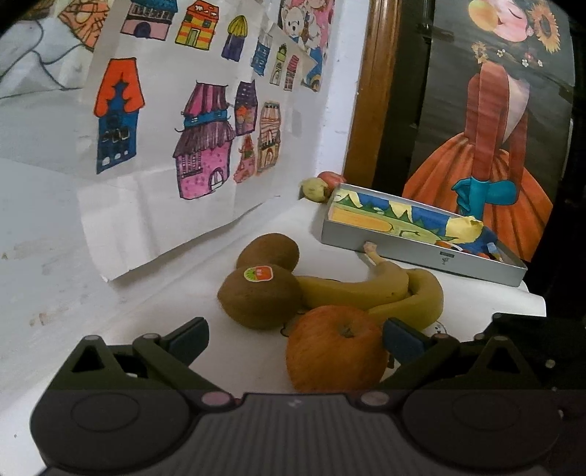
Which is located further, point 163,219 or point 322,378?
point 163,219

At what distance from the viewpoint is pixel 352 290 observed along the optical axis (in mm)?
238

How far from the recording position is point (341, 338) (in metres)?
0.146

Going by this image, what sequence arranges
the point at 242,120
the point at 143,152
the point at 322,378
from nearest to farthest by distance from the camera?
the point at 322,378 → the point at 143,152 → the point at 242,120

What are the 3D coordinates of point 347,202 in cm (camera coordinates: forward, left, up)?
(56.9, -10.9, 11.2)

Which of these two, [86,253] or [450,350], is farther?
[86,253]

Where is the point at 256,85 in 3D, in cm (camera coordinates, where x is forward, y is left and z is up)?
(27.6, 4.7, 20.2)

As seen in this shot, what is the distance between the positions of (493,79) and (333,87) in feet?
1.848

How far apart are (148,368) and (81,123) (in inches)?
5.84

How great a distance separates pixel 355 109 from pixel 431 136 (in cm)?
31.8

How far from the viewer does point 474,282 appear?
0.348 m

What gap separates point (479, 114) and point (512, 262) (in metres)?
0.561

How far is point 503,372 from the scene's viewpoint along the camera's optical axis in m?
0.058

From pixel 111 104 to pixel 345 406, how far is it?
7.95 inches

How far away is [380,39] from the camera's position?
473mm

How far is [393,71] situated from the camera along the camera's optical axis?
50.9cm

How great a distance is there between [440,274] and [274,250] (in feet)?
0.818

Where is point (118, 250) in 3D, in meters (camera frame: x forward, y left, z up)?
(0.164, 0.127, 0.003)

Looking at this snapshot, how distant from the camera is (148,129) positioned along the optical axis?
6.58 inches

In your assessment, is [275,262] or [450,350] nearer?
[450,350]

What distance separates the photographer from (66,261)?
5.14 inches

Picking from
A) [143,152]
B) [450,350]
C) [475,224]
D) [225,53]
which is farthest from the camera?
[475,224]

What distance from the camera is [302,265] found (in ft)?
1.056
